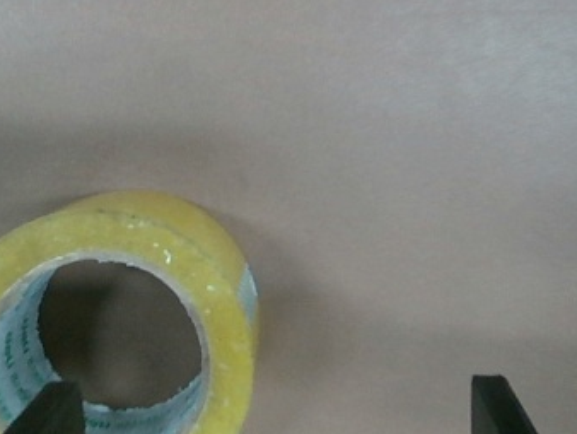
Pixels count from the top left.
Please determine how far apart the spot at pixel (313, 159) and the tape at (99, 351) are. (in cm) Close to 11.3 centimetres.
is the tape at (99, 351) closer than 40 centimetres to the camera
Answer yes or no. Yes
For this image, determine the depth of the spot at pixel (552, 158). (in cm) Depth: 26.0 centimetres.
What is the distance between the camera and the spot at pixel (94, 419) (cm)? Maybe 26.7 centimetres.
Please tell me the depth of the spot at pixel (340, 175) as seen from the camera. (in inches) Somewhere near 10.3 inches.
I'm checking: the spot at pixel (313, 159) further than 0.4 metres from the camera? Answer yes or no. No
